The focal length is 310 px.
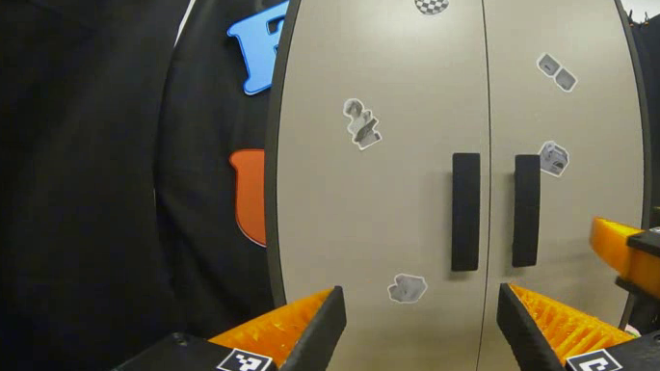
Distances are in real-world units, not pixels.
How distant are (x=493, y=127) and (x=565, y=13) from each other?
24.7 cm

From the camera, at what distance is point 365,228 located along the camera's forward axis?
344 mm

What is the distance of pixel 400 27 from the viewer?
323 millimetres

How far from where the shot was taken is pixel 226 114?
794mm

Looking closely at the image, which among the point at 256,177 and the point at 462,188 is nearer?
the point at 462,188

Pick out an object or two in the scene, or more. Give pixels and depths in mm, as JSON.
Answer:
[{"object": "beige shoe cabinet", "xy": [395, 94], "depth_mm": 328}]

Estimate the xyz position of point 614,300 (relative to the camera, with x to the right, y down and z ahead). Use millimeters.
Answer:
(387, 215, 278)

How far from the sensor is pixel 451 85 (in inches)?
12.38

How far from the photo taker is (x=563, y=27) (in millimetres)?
276

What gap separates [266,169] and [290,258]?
0.396ft

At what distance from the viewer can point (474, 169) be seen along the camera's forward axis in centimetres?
28.5

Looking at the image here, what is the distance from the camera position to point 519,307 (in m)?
0.10

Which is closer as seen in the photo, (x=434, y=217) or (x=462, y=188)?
(x=462, y=188)

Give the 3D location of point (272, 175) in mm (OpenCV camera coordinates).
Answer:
(-68, -11, 356)

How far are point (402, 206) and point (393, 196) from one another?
0.02 metres

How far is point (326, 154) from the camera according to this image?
1.136ft

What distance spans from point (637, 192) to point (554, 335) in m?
0.38

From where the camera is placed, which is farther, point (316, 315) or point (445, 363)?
point (445, 363)
